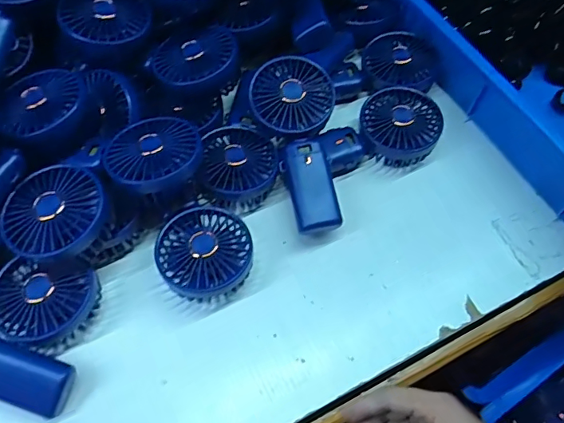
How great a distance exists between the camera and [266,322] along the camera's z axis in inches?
17.85

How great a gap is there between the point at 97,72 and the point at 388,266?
345 millimetres

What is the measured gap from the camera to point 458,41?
1.766 feet

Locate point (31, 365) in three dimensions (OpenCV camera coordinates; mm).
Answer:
(-199, 123, 387)

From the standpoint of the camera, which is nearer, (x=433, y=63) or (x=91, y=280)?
(x=91, y=280)

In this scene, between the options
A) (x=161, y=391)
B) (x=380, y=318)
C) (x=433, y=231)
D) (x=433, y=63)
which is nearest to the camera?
(x=161, y=391)

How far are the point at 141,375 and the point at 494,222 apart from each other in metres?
0.380

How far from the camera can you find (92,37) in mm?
462

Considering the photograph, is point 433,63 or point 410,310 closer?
point 410,310

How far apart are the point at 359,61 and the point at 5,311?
45.9cm

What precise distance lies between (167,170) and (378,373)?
25.6 centimetres

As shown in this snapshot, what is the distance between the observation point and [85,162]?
44.2 centimetres

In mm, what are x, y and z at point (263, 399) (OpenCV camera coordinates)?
(-16, 161, 418)

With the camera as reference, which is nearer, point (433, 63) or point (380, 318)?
point (380, 318)

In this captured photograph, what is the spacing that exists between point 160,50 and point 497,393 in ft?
1.878

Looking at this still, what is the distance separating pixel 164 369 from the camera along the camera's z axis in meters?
0.425

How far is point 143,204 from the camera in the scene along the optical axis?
461 millimetres

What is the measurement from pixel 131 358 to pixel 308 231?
198 millimetres

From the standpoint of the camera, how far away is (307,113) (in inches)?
19.33

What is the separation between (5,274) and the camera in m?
0.424

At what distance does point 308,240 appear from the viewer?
0.496 metres

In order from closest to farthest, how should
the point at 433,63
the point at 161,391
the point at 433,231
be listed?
the point at 161,391
the point at 433,231
the point at 433,63

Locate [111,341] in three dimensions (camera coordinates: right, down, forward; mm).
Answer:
(-152, 115, 434)
